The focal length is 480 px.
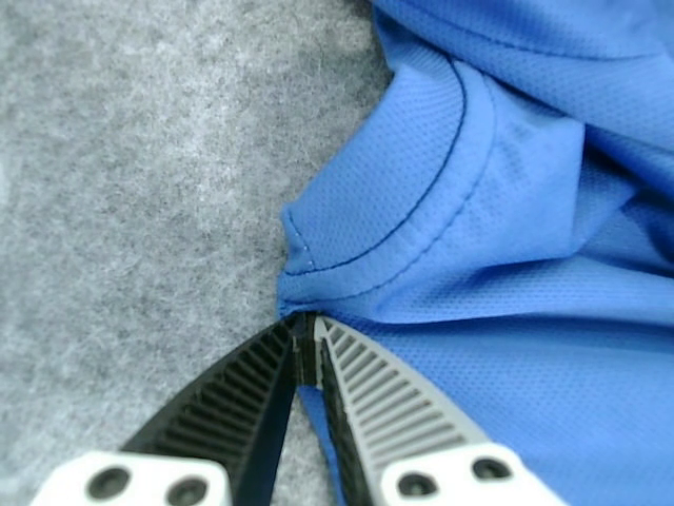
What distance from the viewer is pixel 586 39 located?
0.121m

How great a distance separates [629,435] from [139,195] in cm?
15.4

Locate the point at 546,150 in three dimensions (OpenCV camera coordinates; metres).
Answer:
(0.055, -0.025, 0.123)

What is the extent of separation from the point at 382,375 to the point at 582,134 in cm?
8.3

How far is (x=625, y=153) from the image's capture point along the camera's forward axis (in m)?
0.126

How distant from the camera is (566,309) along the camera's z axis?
0.132 m

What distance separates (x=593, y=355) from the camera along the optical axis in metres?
0.135

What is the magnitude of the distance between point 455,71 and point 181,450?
4.33 inches

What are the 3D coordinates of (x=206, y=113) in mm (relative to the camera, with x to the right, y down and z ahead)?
(-36, -39, 140)

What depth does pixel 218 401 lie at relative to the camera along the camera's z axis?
0.095m

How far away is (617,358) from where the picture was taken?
0.135 meters

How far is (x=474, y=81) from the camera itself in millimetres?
125

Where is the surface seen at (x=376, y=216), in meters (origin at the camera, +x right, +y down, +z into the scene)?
(0.012, -0.008, 0.121)

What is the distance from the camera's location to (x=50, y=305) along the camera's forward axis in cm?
13.8

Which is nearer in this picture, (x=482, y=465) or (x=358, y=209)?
(x=482, y=465)

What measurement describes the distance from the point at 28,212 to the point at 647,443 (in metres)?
0.185

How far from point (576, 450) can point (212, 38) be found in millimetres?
155

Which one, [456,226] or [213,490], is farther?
[456,226]

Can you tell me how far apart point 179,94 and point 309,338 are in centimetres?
8.0

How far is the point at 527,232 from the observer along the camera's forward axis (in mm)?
127
